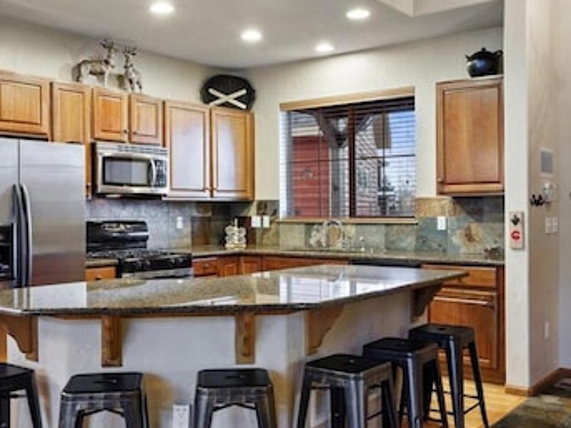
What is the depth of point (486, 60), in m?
5.031
